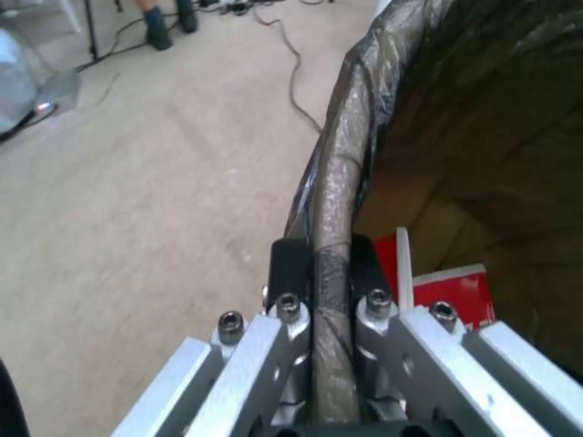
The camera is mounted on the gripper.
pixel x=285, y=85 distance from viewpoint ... 114 cm.
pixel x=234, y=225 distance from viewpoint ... 76 cm.
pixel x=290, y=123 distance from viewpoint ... 99 cm.
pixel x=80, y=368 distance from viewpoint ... 59 cm.
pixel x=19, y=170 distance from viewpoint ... 98 cm.
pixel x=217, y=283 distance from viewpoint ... 67 cm.
